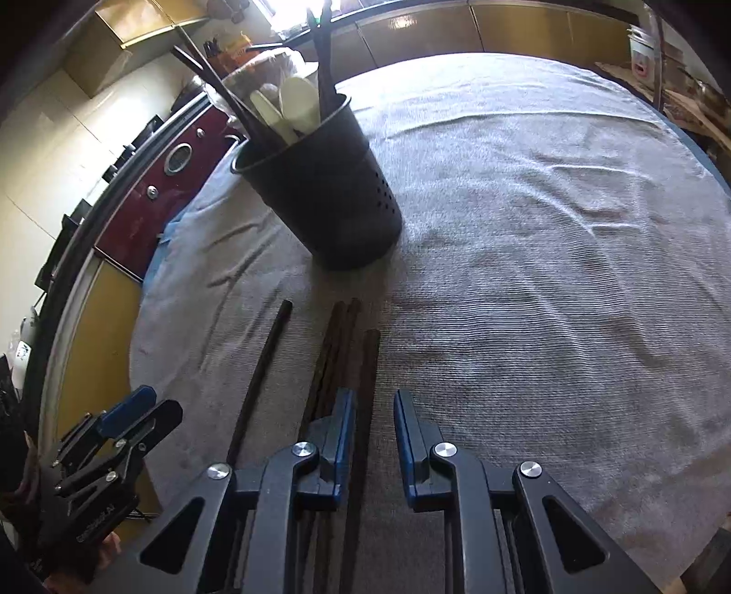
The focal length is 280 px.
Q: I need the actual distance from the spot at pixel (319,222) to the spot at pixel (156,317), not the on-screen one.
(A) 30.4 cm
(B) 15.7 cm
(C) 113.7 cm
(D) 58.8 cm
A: A
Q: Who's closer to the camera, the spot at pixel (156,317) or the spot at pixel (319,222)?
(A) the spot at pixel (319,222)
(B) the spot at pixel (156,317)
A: A
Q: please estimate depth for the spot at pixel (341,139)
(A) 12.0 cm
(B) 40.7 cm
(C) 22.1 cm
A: A
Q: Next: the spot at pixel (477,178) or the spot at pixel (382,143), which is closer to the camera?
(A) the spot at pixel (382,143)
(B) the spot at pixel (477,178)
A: B
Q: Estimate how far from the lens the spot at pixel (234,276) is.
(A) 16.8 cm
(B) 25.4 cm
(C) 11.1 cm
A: B
